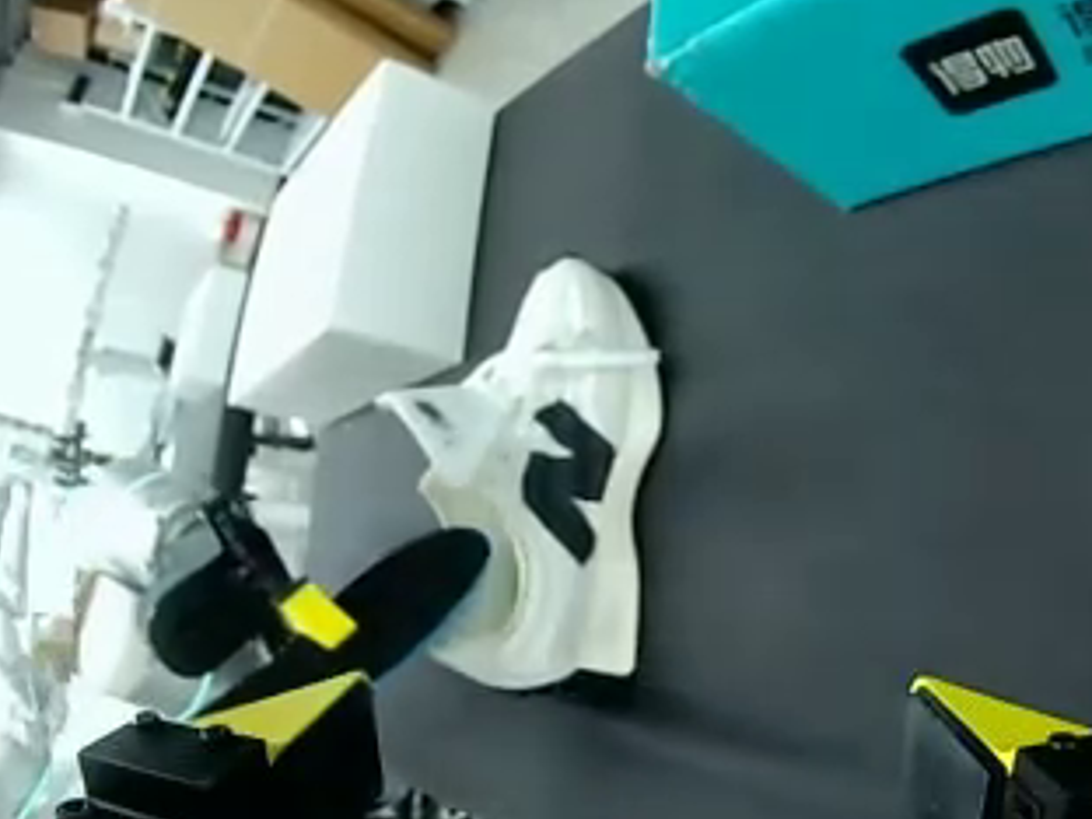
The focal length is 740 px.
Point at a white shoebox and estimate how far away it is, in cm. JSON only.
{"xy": [355, 313], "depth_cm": 60.6}
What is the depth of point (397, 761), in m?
0.653
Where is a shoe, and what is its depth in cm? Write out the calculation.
Pixel: (544, 442)
Edge pixels: (509, 340), (583, 671)
Apparent size = √((583 − 509)² + (671 − 340)²) = 339 px
Real size ≈ 21.4 cm
Depth = focal length × real size ÷ apparent size = 740 × 21.4 ÷ 339 = 46.7 cm
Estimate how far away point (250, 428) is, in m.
1.618
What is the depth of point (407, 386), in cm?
75.7
